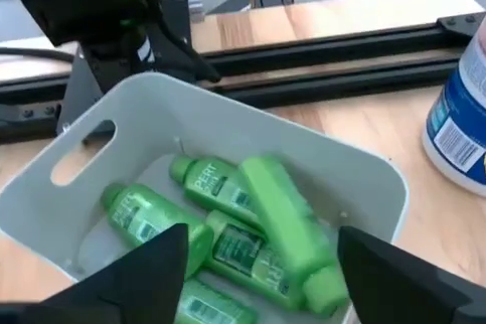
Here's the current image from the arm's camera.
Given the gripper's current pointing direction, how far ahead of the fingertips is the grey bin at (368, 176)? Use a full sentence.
Ignoring sideways offset, the grey bin at (368, 176) is ahead of the fingertips along the gripper's pointing direction by 7.6 centimetres.

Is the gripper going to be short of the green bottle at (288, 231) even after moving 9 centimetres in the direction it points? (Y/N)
N

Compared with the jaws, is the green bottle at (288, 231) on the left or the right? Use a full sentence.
In this image, the green bottle at (288, 231) sits on the gripper's right.

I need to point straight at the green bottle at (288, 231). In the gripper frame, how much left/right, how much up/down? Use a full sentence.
It's 2.0 centimetres right and 3.4 centimetres down in the gripper's frame.

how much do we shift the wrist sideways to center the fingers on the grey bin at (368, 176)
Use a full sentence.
Relative to the jaws, the side-to-side position of the grey bin at (368, 176) is 6.5 centimetres right.

